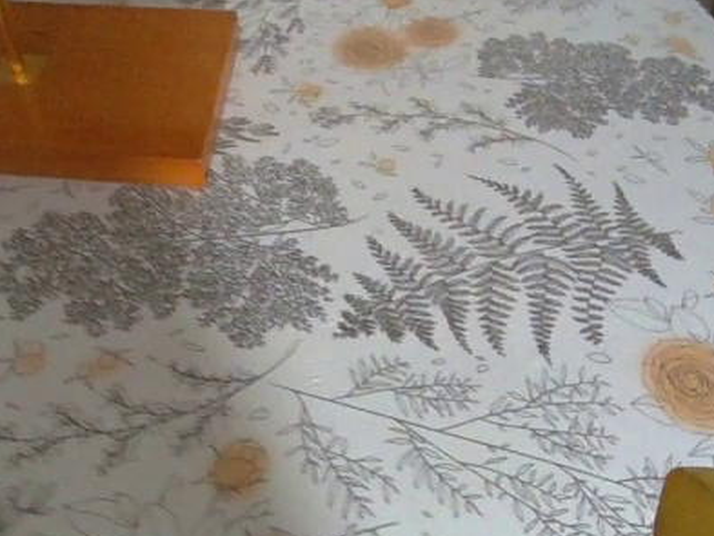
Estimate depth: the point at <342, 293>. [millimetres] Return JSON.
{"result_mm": 295}
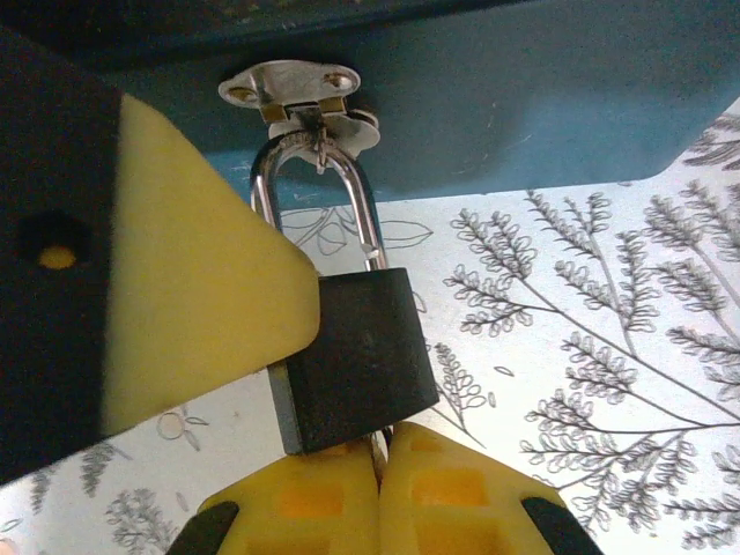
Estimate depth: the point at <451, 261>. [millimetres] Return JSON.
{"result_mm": 126}
